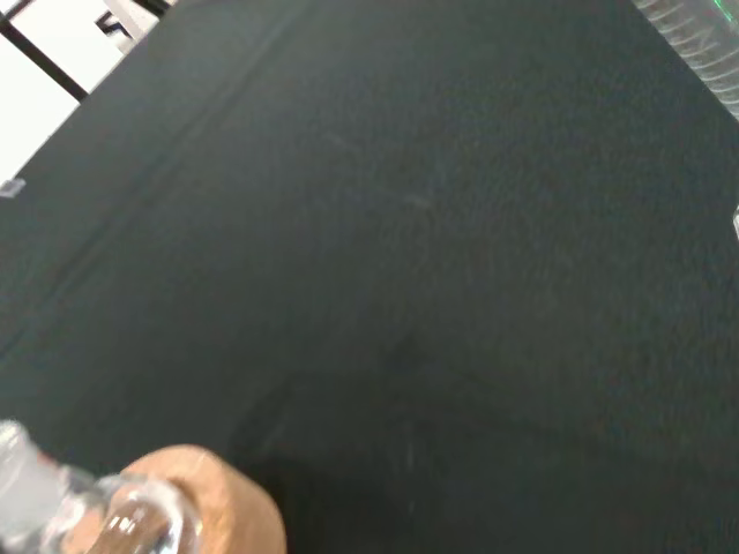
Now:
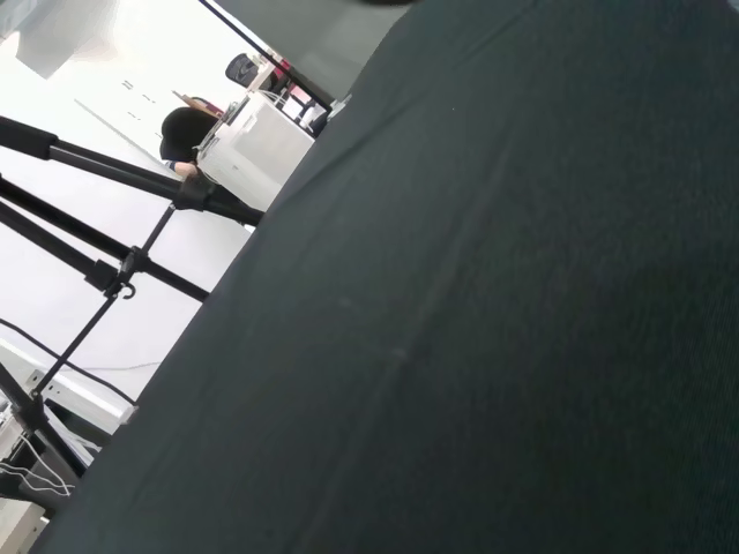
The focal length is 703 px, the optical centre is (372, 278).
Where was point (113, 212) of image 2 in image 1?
out of view
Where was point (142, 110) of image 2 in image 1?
out of view
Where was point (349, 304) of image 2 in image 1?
[341, 140]
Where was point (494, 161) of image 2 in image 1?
[508, 47]
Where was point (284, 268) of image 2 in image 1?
[230, 80]
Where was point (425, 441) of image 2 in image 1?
[462, 274]
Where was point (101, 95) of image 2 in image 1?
out of view
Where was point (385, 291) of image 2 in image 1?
[388, 139]
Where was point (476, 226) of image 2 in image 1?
[494, 105]
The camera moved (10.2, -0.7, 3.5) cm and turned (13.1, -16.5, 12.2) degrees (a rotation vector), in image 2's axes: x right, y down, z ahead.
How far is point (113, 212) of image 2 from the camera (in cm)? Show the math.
In image 1: out of view, so can't triangulate
Depth by eye ≈ 257.9 cm
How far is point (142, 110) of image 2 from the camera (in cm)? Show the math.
In image 1: out of view, so can't triangulate
Depth by eye ≈ 567.2 cm
